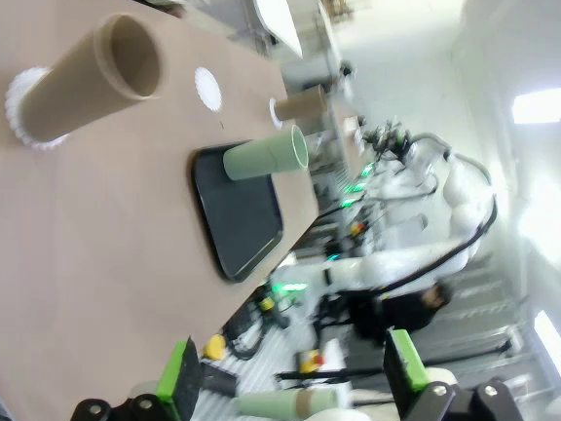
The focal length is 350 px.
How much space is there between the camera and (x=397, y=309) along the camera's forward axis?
9.548 ft

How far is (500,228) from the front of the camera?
190.65 inches

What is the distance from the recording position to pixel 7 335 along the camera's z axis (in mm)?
250

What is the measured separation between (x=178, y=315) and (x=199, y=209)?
0.632 feet

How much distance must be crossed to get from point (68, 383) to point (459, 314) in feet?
16.353

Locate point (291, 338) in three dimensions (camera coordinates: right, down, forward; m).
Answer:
(0.040, 0.456, 1.200)

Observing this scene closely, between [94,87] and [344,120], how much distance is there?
97.32 inches

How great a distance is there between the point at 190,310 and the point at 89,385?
0.219m

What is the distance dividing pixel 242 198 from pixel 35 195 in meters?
0.477

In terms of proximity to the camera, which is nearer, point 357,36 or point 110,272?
point 110,272

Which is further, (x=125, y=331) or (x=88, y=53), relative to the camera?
(x=125, y=331)

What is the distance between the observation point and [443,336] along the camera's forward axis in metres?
3.966

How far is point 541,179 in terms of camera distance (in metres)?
2.875

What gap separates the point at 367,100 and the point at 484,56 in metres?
2.232

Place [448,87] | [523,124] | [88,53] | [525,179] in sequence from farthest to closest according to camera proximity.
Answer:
1. [448,87]
2. [525,179]
3. [523,124]
4. [88,53]

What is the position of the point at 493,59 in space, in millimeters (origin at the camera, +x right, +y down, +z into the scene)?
(2473, -1750, 3312)

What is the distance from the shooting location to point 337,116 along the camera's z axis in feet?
7.845

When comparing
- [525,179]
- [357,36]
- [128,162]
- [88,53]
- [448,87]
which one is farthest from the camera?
[448,87]

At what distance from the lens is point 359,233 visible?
8.948 ft

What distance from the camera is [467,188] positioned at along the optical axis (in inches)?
42.07

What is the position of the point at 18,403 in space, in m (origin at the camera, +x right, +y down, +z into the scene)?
(-0.255, 0.188, 0.235)

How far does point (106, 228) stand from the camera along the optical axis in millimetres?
404

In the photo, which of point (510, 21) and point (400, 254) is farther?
point (510, 21)
